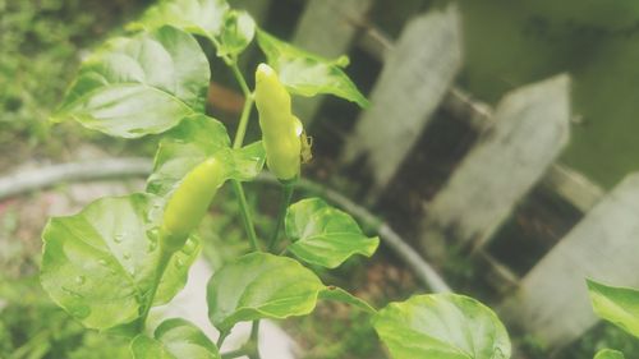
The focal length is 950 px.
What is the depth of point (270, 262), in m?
0.355
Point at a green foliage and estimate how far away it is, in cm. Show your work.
Location: (139, 84)
Edges: (54, 115), (207, 61)
Apparent size = sqrt((207 - 54)^2 + (115 - 61)^2) = 162 px
Real size ≈ 6.7 cm
Distance = focal length * real size / apparent size = 950 * 6.7 / 162 = 39.3 cm
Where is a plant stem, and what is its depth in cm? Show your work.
Location: (156, 284)
Edges: (139, 330), (166, 252)
Apparent size = sqrt((166 - 139)^2 + (330 - 252)^2) = 83 px
Real size ≈ 2.9 cm
Distance = focal length * real size / apparent size = 950 * 2.9 / 83 = 33.2 cm
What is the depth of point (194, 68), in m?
0.391
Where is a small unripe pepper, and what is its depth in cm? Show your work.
Location: (277, 124)
Edges: (265, 64), (289, 179)
Apparent size = sqrt((289 - 265)^2 + (179 - 64)^2) = 117 px
Real size ≈ 4.3 cm
Distance = focal length * real size / apparent size = 950 * 4.3 / 117 = 34.9 cm
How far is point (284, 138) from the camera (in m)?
0.349
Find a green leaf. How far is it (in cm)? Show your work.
Location: (110, 261)
Edges: (41, 280), (196, 238)
Apparent size = sqrt((196 - 41)^2 + (280 - 238)^2) = 161 px
Real size ≈ 5.9 cm
Distance = focal length * real size / apparent size = 950 * 5.9 / 161 = 34.8 cm
